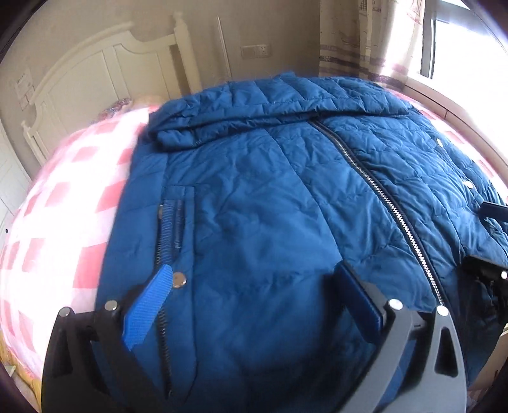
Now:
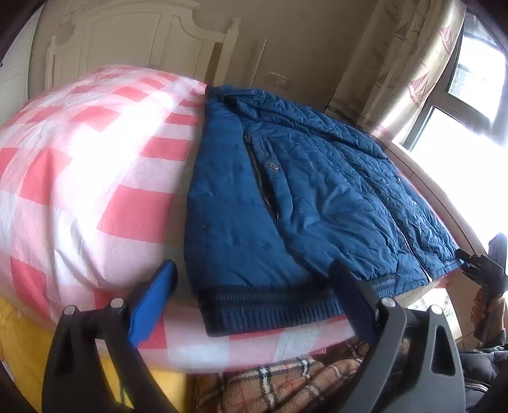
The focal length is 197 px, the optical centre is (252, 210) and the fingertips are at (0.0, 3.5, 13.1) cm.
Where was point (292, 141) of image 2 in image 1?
[234, 173]
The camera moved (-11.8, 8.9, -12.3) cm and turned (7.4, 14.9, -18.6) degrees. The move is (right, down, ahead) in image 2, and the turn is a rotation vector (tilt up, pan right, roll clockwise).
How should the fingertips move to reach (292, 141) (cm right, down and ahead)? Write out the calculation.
Match in image 1: (234, 173)
Lens distortion: small
With the camera's turn undone = (234, 173) rotated by (-7.4, -14.9, 18.6) degrees = (191, 185)
Shift in x = 191 - 292 = -101 px
Pixels from centre = 191 - 252 = -61 px
Depth = (focal length × move right - pixels from centre × move ahead) / shift = (197 × (-11.8) - (-61) × (-12.3)) / (-101) = (-2324.6 - 750.3) / (-101) = -3074.9 / (-101) = 30.4 cm
Right of the camera ≈ 6.5 cm
Down from the camera ≈ -11.3 cm
From the fingertips = (right, down, depth) - fingertips = (6.5, -11.3, 30.4) - (0.0, 3.5, 13.1) = (6.5, -14.8, 17.3) cm
If I closed now, would that point be between the fingertips? no
